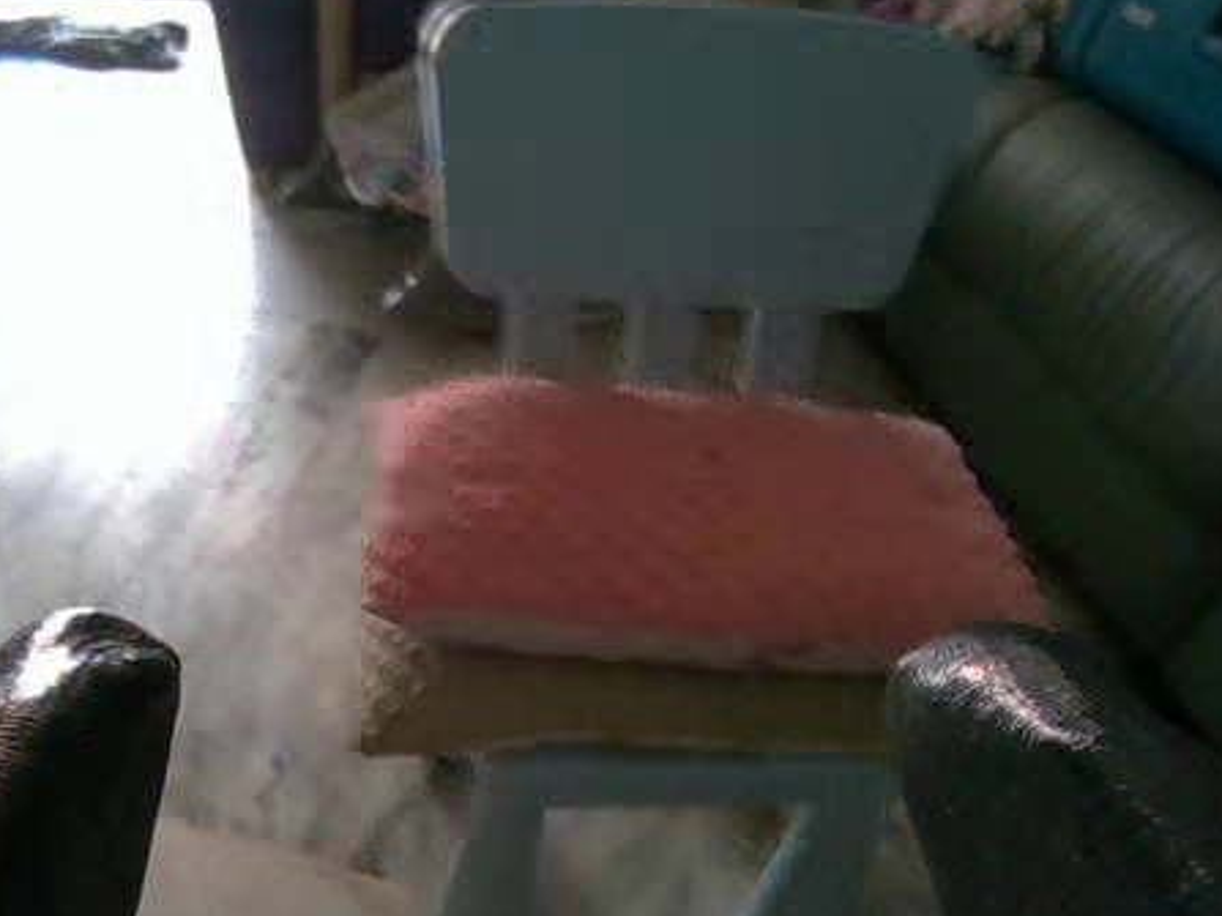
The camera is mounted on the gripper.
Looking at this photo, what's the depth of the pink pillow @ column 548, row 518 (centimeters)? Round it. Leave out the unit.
67
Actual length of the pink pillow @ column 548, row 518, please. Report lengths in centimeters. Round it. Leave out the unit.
41
